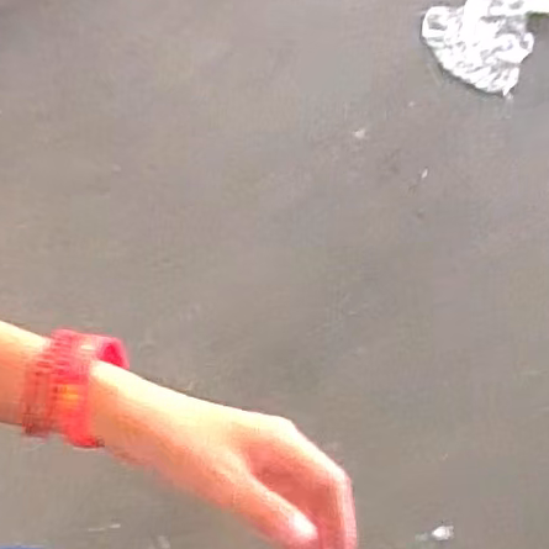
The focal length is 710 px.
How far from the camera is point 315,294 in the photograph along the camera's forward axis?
136.9cm

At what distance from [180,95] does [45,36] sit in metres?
0.352

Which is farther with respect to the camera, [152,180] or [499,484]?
[152,180]

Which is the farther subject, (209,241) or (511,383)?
(209,241)

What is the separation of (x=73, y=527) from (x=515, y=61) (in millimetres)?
1263

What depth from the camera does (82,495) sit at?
1.214m

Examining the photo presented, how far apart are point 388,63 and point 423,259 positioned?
0.474 metres

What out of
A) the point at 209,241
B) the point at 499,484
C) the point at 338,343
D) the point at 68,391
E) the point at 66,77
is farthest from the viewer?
the point at 66,77

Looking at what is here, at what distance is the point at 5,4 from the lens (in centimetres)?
176.4

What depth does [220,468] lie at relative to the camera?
33.2cm

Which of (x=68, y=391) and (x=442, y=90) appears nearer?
(x=68, y=391)

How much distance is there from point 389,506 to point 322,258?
1.637 ft

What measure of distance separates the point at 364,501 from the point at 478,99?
0.868 metres

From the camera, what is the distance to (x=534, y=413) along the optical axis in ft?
3.959

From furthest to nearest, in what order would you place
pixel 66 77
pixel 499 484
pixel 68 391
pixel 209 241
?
1. pixel 66 77
2. pixel 209 241
3. pixel 499 484
4. pixel 68 391

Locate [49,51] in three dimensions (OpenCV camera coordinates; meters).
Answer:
(-0.493, -0.493, 1.646)

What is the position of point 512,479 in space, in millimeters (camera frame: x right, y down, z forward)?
(403, 347, 1152)

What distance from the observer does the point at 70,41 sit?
164.9cm

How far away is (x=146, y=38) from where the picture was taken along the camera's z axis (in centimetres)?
162.6

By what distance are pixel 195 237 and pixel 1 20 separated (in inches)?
28.47

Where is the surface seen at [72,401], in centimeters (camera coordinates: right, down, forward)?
(-9.4, 6.0, 33.9)

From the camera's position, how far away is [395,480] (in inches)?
46.50

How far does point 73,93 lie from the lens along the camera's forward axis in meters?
1.586
